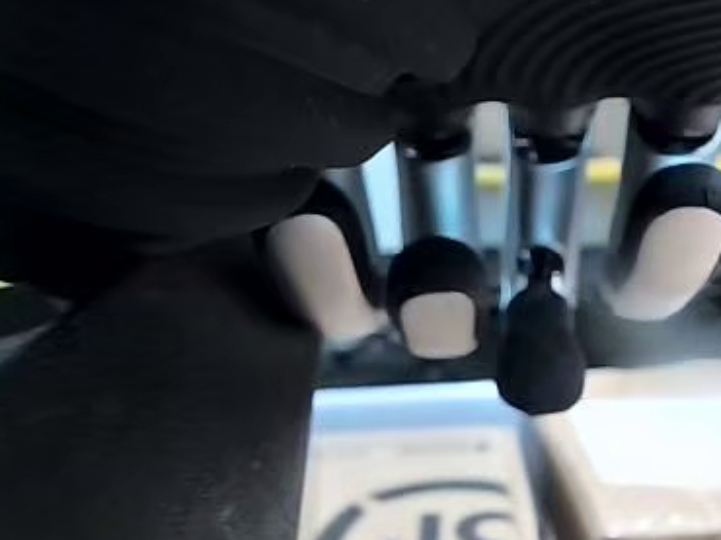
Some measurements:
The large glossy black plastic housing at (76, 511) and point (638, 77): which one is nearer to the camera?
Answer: The large glossy black plastic housing at (76, 511)
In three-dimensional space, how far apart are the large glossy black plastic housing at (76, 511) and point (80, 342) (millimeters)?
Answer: 20 mm
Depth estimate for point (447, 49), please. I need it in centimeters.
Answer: 6.8 cm
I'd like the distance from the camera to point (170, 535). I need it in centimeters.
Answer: 6.8 cm
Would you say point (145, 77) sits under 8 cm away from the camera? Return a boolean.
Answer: True
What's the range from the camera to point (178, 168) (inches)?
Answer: 2.6 in
